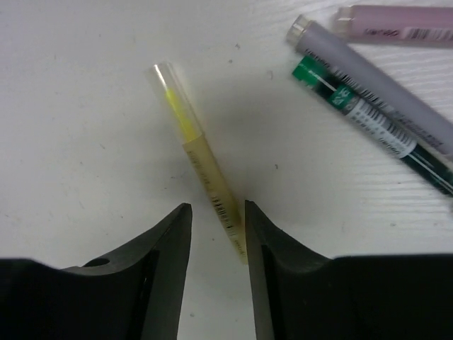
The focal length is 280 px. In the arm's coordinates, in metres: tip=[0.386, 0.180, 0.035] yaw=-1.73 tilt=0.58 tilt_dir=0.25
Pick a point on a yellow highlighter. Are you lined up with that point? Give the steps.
Yellow highlighter: at (161, 76)
Going straight down, the gripper lands at: (220, 204)
Error right in the picture ≈ -0.028 m
Error up in the picture ≈ 0.066 m
Picture right, in the arm's axes = (cos(yaw), sin(yaw)) = (cos(-1.73), sin(-1.73)) = (-0.159, -0.987)
Picture up, in the arm's axes = (-sin(yaw), cos(yaw)) = (0.987, -0.159)
Move = error right × picture right + error up × picture up = -0.028 × (-0.159, -0.987) + 0.066 × (0.987, -0.159) = (0.070, 0.017) m
Goal = tip + move = (0.386, 0.180) + (0.070, 0.017) = (0.456, 0.197) m
Length of the move = √(0.070² + 0.017²) = 0.072 m
Lined up (within 0.02 m)? 0.072 ≥ 0.02, so no
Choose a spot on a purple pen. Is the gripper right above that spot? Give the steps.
Purple pen: at (361, 23)
Going straight down, the gripper lands at: (220, 204)
Error right in the picture ≈ 0.059 m
Error up in the picture ≈ 0.084 m
Picture right, in the arm's axes = (cos(yaw), sin(yaw)) = (cos(-1.73), sin(-1.73)) = (-0.159, -0.987)
Picture up, in the arm's axes = (-sin(yaw), cos(yaw)) = (0.987, -0.159)
Move = error right × picture right + error up × picture up = 0.059 × (-0.159, -0.987) + 0.084 × (0.987, -0.159) = (0.074, -0.072) m
Goal = tip + move = (0.386, 0.180) + (0.074, -0.072) = (0.460, 0.108) m
Length of the move = √(0.074² + (-0.072)²) = 0.103 m
Lined up (within 0.02 m)? 0.103 ≥ 0.02, so no
